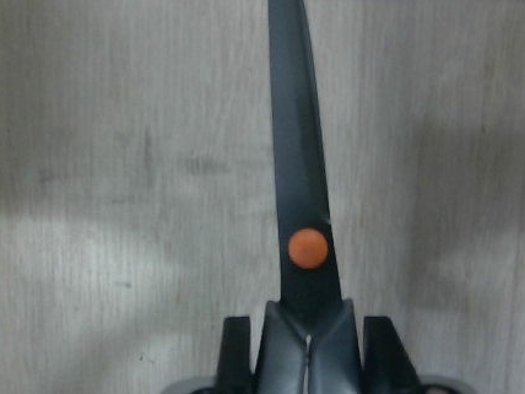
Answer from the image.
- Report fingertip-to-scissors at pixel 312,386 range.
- About 1.9 cm straight-line.
